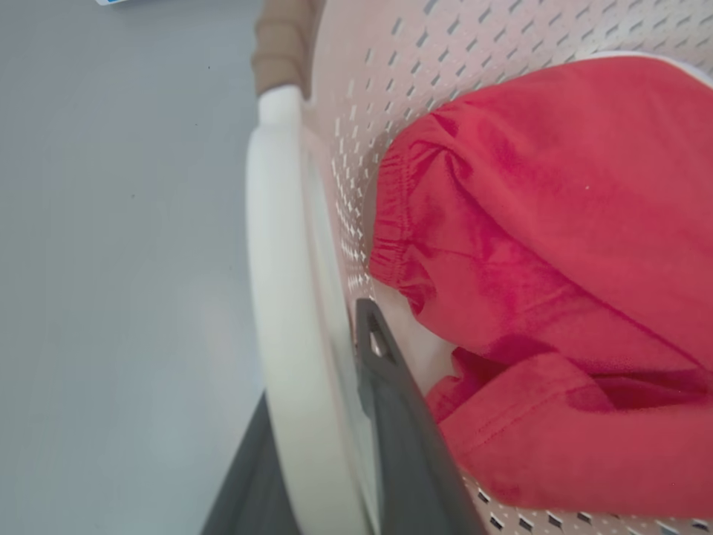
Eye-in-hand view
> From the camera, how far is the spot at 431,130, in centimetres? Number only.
19.4
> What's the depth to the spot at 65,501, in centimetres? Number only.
19.8
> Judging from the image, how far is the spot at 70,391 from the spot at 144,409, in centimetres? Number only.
4.5
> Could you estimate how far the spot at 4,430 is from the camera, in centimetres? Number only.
19.7
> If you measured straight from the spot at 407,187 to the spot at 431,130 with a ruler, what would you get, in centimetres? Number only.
3.1
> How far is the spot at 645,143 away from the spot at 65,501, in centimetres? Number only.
36.6
